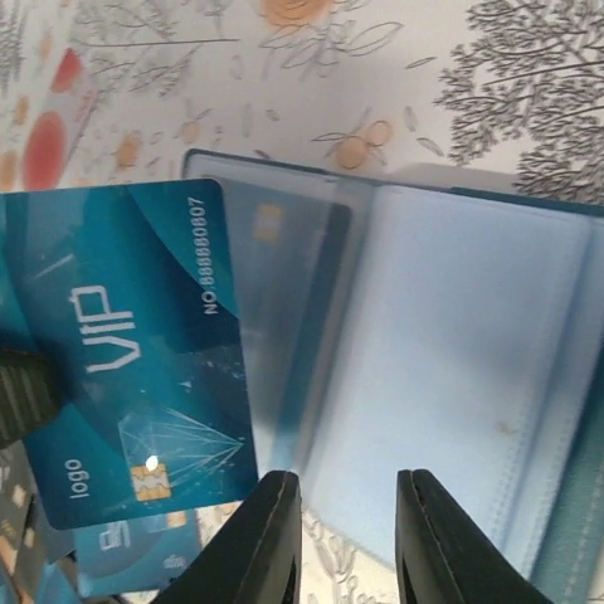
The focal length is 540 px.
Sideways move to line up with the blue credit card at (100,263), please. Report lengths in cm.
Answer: Just about 5.5 cm left.
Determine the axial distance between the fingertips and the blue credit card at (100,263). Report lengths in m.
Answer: 0.035 m.
